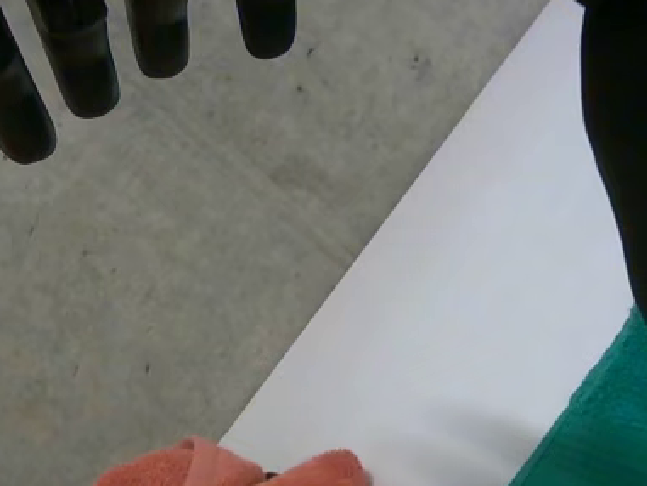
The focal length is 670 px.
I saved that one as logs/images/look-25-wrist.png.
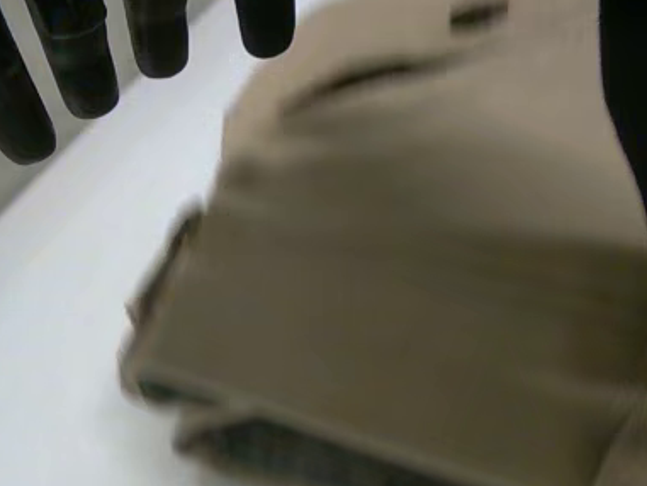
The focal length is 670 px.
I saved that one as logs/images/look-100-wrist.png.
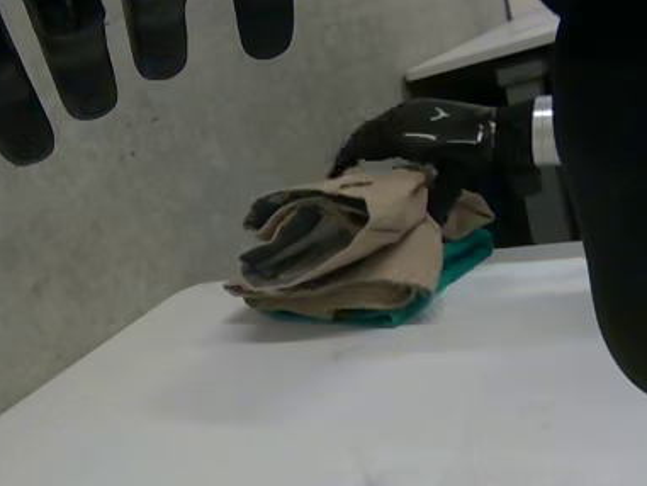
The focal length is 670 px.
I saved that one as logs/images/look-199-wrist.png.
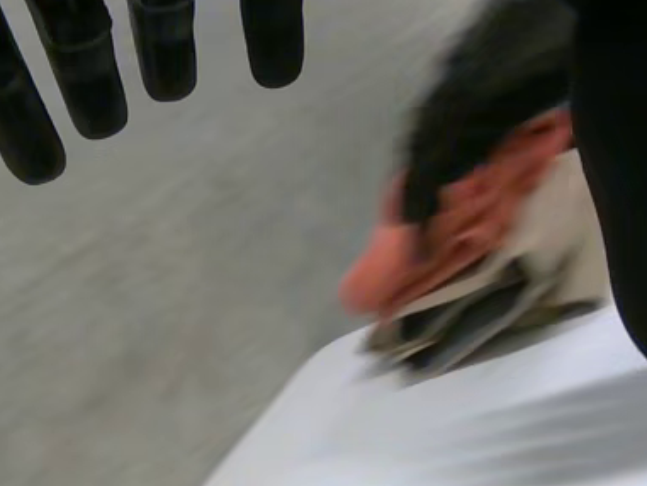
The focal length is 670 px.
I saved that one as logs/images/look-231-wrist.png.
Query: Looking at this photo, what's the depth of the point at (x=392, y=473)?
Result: 48.1 centimeters.
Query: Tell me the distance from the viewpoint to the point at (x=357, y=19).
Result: 145.0 centimeters.
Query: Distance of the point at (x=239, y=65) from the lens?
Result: 111.9 centimeters.
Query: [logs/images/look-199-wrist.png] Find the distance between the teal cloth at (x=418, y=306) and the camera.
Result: 65.5 centimeters.
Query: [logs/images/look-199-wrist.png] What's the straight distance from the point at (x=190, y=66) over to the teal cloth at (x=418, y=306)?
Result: 61.8 centimeters.
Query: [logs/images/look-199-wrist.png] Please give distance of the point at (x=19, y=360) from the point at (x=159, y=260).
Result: 26.6 centimeters.
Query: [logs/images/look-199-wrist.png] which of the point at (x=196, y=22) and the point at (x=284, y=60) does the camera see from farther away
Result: The point at (x=284, y=60).
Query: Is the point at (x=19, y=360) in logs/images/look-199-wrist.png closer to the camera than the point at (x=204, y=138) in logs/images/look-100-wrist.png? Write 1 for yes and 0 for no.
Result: 0
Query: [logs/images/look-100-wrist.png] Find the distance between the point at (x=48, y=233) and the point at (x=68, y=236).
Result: 4.1 centimeters.
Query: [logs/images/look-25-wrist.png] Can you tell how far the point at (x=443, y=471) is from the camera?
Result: 31.9 centimeters.
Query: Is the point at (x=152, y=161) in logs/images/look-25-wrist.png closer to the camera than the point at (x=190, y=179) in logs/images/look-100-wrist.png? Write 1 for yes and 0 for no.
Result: 0
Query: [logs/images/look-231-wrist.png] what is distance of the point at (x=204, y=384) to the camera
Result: 81.4 centimeters.
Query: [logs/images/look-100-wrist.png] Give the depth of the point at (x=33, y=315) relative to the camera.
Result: 36.5 centimeters.
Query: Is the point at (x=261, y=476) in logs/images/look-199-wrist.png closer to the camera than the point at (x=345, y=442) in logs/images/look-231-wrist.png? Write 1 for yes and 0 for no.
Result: 1
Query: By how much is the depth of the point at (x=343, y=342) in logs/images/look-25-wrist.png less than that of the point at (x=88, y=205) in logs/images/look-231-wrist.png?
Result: 25.8 centimeters.
